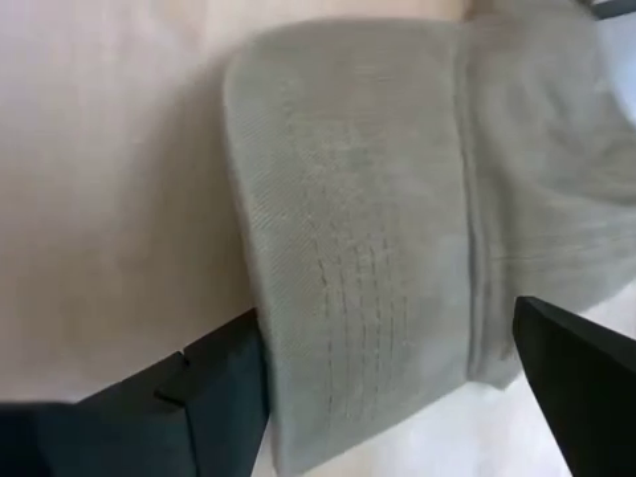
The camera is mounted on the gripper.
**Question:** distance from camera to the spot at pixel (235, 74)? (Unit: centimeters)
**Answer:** It's 10.3 centimeters away.

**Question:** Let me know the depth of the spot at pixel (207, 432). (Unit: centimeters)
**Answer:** Maybe 6.6 centimeters.

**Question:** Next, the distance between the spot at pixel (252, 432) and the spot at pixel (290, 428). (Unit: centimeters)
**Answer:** Roughly 1.7 centimeters.

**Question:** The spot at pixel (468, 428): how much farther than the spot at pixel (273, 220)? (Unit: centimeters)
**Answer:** The spot at pixel (468, 428) sits 13.0 centimeters further back.

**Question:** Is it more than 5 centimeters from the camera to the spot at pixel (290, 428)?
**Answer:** Yes

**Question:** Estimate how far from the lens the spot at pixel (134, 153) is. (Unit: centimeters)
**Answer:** The camera is 11.0 centimeters from the spot at pixel (134, 153).

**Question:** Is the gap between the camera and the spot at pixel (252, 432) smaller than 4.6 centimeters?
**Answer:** No

